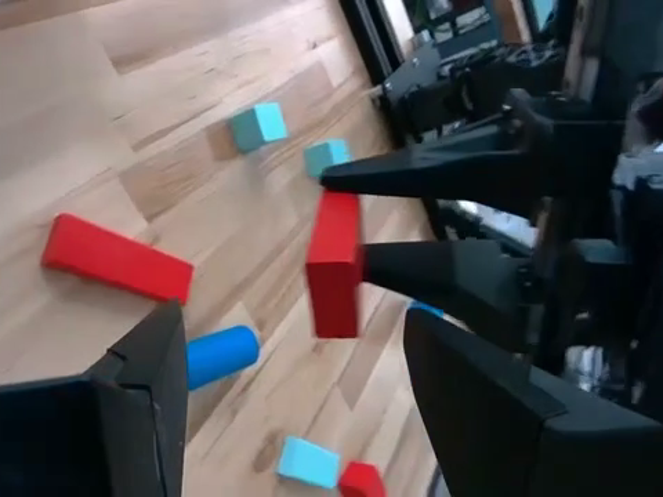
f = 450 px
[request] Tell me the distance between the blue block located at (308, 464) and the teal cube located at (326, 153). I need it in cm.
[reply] 27 cm
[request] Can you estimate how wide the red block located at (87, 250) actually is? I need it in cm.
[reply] 3 cm
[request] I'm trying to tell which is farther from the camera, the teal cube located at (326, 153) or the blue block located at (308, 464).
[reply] The teal cube
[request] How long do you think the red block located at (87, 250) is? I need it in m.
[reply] 0.09 m
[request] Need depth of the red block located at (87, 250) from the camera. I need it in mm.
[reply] 249 mm
